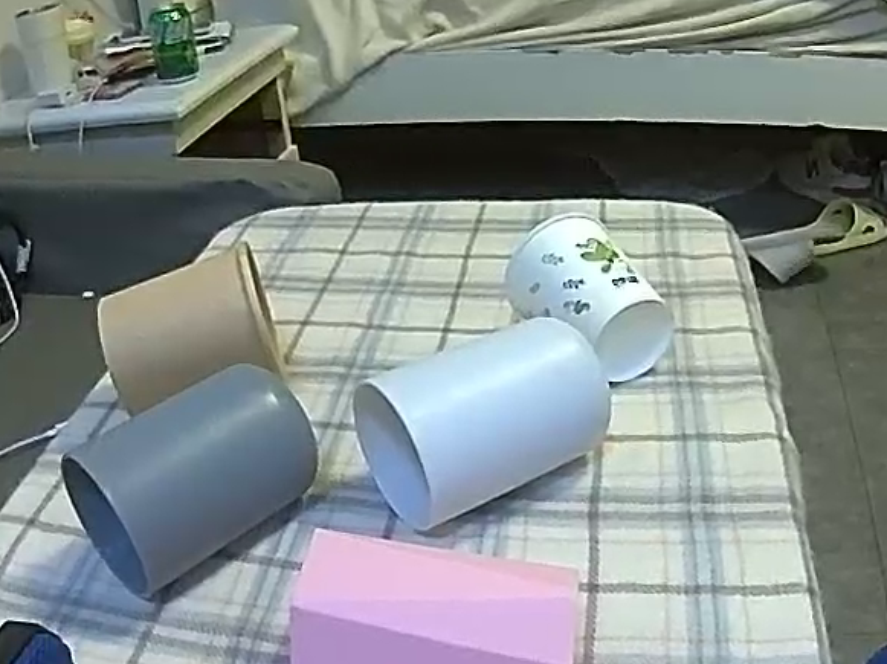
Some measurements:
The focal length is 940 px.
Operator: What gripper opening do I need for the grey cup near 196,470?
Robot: Probably around 2.6 inches.
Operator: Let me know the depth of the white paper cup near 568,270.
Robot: About 19.8 inches.
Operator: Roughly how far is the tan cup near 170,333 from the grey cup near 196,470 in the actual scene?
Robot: I get 4.5 inches.
